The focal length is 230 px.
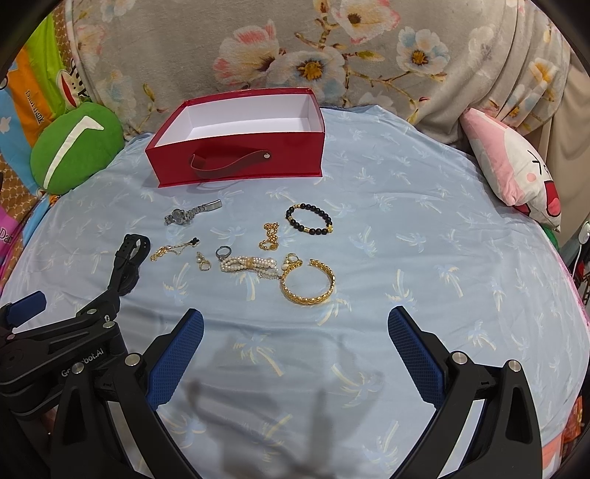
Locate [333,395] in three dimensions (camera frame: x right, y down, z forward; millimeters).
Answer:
(34, 133, 174)

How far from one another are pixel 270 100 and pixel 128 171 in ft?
1.32

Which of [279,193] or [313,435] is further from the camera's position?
[279,193]

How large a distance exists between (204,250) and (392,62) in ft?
2.12

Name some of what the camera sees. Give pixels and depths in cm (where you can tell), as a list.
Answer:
- pink cushion (516, 166)
- pearl bracelet (246, 266)
- silver watch (181, 215): 30.8 cm
- black bead bracelet (310, 217)
- floral blanket (295, 48)
- black smartwatch (127, 263): 23.5 cm

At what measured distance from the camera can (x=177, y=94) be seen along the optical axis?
19.33 inches

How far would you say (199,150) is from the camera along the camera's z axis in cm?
33.9

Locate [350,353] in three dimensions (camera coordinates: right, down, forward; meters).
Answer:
(0.052, 0.102, 0.201)

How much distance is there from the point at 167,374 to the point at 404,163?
556mm

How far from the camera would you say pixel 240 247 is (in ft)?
0.95

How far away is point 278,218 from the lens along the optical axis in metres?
0.33

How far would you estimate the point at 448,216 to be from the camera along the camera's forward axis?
35.1 centimetres

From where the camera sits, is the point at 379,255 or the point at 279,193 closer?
the point at 379,255

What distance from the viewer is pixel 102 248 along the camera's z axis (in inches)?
11.03

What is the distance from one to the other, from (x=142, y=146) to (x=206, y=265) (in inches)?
20.84

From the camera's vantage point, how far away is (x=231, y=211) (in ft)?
1.11

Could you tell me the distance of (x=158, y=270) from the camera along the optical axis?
25.9cm

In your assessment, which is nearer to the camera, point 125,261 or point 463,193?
point 125,261
